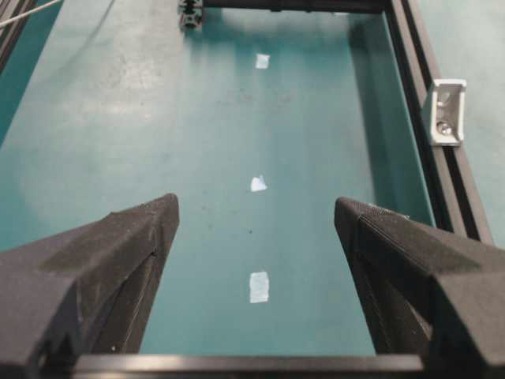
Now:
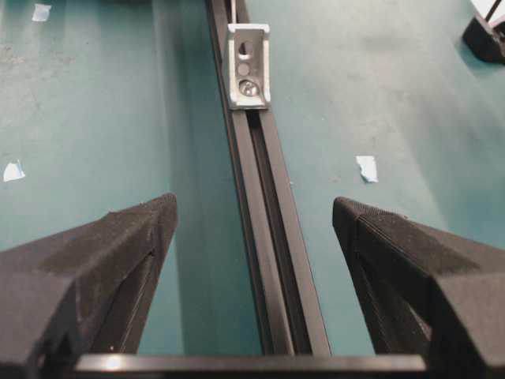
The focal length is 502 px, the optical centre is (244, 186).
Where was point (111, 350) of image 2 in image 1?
on the gripper
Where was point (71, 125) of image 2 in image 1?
[294, 151]
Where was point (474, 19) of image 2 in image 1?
out of view
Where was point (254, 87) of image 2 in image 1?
[449, 128]
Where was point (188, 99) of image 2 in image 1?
[382, 133]
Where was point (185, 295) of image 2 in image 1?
hidden
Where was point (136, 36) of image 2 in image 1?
[336, 81]
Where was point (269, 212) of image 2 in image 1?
[466, 227]
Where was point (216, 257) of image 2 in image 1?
hidden
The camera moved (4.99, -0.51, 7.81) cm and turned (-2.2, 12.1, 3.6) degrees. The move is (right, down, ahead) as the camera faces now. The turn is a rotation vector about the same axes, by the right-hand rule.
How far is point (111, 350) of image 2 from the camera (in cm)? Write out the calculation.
Match in image 1: it moves with the camera, so can't triangulate
Depth ≈ 11.6 cm
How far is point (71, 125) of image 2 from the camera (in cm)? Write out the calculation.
Match in image 1: (294, 151)
Lens distortion: small
Corrected for the turn = (294, 151) rotated by (2.2, -12.1, -3.6) degrees = (185, 132)
Shift in x = 185 - 71 = 114 px
Pixels from centre = 185 - 244 = -59 px
Depth = (focal length * move right - pixels from centre * move ahead) / shift = (502 * 4.99 - (-59) * 7.81) / 114 = (2504.98 - (-460.79)) / 114 = 2965.77 / 114 = 26.0 cm
